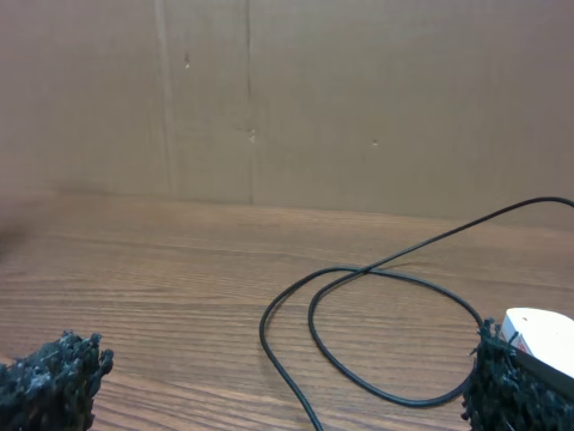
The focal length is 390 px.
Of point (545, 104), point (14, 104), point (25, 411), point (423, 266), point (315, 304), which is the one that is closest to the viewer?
point (25, 411)

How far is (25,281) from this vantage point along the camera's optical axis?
0.457 m

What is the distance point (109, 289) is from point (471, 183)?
0.522m

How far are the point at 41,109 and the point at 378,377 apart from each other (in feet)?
2.276

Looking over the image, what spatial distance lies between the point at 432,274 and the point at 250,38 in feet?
1.358

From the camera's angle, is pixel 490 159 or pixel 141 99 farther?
pixel 141 99

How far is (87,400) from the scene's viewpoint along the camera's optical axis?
0.296 feet

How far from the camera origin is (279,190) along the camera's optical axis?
0.649 m

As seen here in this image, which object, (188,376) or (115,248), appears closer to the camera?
(188,376)

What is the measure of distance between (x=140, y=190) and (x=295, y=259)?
353 mm

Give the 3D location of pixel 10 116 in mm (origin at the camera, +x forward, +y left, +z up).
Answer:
(692, 496, 177)

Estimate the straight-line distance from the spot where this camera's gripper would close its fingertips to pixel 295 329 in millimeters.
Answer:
297

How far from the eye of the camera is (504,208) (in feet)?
1.933

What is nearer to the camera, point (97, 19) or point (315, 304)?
point (315, 304)

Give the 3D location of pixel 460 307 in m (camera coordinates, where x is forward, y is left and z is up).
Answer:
(0.411, -0.186, -0.097)

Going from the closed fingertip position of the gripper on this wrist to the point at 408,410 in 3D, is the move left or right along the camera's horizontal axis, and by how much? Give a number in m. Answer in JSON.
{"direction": "right", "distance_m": 0.093}

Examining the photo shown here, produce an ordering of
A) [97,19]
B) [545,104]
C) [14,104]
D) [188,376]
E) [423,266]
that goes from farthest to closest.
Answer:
1. [14,104]
2. [97,19]
3. [545,104]
4. [423,266]
5. [188,376]

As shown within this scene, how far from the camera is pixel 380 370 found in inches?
13.13

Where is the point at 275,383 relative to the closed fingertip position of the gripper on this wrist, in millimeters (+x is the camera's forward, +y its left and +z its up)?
(227, 10, -105)

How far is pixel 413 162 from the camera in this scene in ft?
1.935

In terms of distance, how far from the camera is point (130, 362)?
13.53 inches

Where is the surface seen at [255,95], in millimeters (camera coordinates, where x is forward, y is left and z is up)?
(596, 48, 185)

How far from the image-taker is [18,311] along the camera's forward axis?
1.334ft

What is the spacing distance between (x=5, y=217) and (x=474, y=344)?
0.691m

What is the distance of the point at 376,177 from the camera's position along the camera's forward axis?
611 mm

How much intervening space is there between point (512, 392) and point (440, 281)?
39.9cm

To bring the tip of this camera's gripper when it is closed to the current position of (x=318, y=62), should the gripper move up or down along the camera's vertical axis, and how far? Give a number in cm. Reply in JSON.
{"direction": "up", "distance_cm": 25.6}
